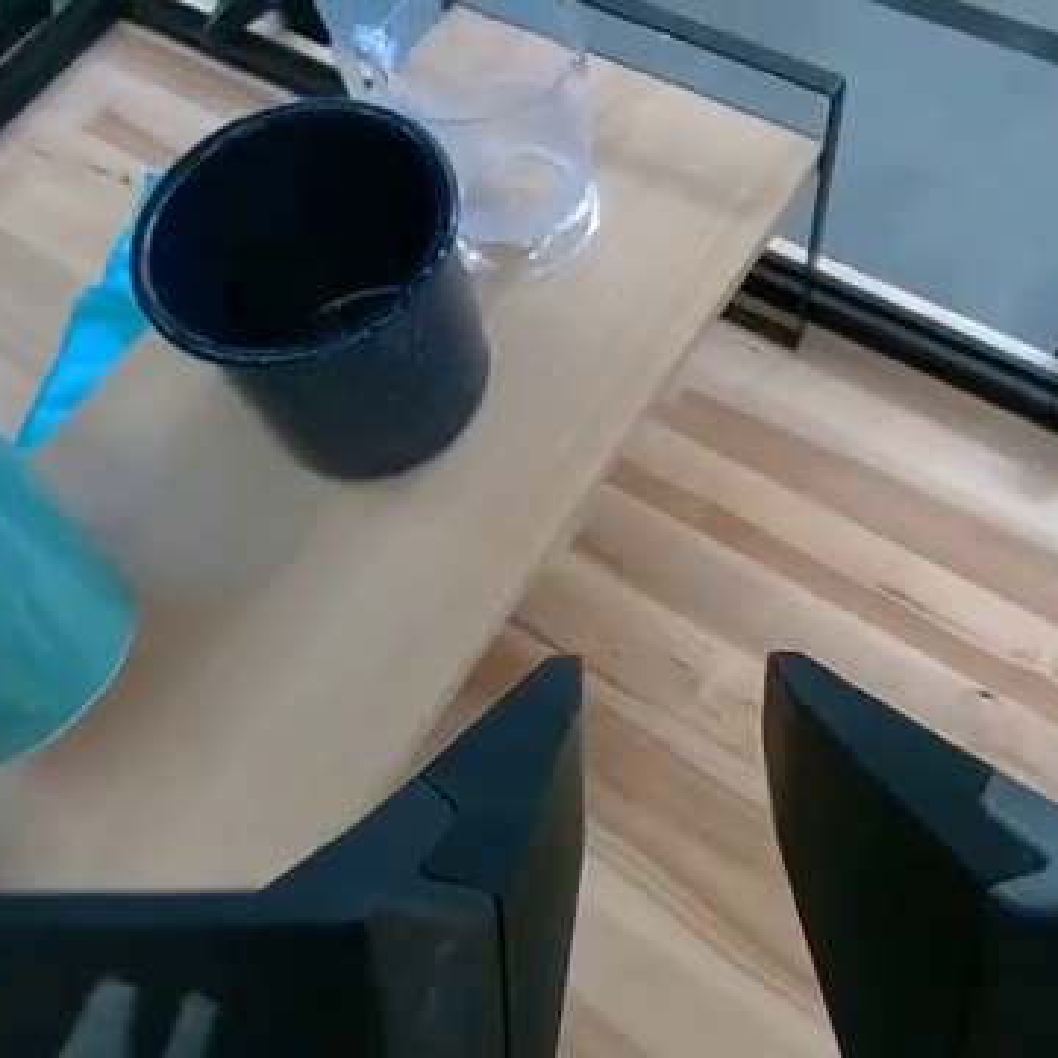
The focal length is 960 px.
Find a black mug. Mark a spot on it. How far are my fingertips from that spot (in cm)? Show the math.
Where the fingertips would meet: at (688, 693), depth ≈ 10.9 cm
Black mug: at (310, 280), depth ≈ 34.8 cm
Ahead = object depth - fingertip depth = 34.8 - 10.9 = 23.9 cm
Right of the fingertips ≈ -11.5 cm
Down from the fingertips ≈ -11.0 cm
Straight-line distance = sqrt(ahead^2 + right^2 + down^2) = sqrt(23.9^2 + (-11.5)^2 + (-11.0)^2) = 28.7 cm
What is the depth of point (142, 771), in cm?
31.6
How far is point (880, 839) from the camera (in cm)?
7.2
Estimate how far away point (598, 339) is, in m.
0.368
